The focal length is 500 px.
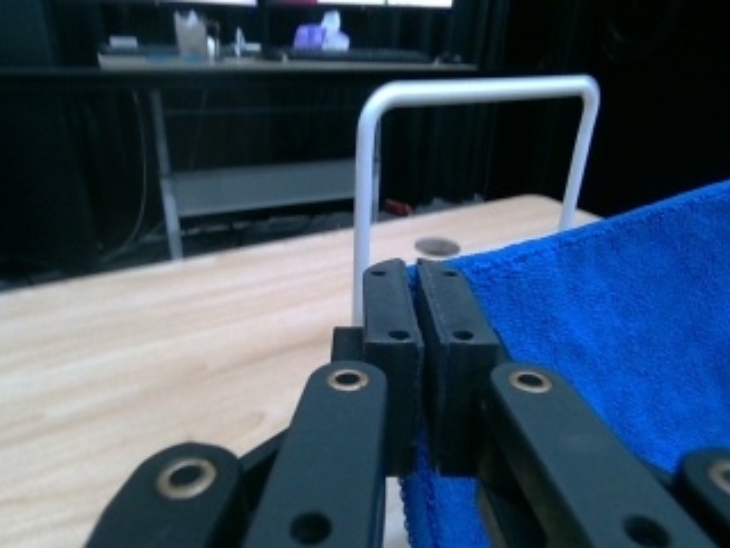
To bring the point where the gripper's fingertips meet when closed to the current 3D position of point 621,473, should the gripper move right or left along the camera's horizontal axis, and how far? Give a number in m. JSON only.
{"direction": "right", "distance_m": 0.020}

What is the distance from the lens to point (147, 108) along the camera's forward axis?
1.760 meters

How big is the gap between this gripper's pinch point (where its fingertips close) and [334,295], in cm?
32.5

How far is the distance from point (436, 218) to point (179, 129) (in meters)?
1.526

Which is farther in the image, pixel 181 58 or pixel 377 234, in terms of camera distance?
pixel 181 58

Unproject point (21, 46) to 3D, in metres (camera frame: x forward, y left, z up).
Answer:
(1.239, 0.871, 0.576)

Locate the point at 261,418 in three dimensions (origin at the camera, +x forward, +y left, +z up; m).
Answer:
(0.300, 0.063, -0.088)

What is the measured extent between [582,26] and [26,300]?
4.752 feet

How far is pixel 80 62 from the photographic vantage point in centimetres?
165.0

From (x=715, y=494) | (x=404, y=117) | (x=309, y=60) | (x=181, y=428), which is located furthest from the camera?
(x=404, y=117)

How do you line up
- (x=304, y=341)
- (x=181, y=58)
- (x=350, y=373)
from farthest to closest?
(x=181, y=58) → (x=304, y=341) → (x=350, y=373)

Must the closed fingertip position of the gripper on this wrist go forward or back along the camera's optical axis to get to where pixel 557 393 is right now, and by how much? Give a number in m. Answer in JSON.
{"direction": "back", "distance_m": 0.045}

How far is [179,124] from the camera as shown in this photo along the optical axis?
1834 mm

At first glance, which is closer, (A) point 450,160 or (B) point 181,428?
(B) point 181,428

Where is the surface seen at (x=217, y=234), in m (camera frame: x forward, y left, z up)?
(2.102, 0.626, 0.170)

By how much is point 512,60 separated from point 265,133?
3.375ft

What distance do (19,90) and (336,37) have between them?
0.904 meters

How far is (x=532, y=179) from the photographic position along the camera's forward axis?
5.046ft

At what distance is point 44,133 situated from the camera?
131.1cm

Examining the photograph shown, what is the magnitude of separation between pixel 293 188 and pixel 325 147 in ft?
1.471

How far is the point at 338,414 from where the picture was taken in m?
0.064

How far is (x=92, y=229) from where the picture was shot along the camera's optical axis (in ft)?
4.662

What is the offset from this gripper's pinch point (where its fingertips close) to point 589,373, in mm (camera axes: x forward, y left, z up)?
(48, -65, -25)

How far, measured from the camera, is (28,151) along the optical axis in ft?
4.466

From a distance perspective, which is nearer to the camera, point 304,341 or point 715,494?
point 715,494

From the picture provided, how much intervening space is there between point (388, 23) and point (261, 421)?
7.067 feet

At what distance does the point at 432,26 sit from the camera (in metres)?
2.225
